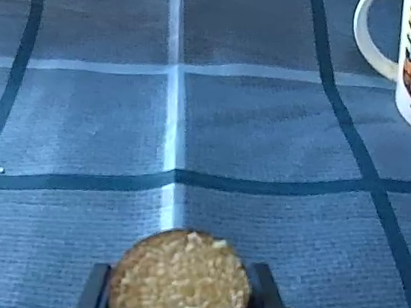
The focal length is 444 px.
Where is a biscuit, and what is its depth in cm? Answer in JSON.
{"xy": [180, 291], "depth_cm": 10.0}
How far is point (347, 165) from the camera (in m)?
0.224
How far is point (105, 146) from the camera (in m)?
0.227
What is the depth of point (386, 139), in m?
0.244
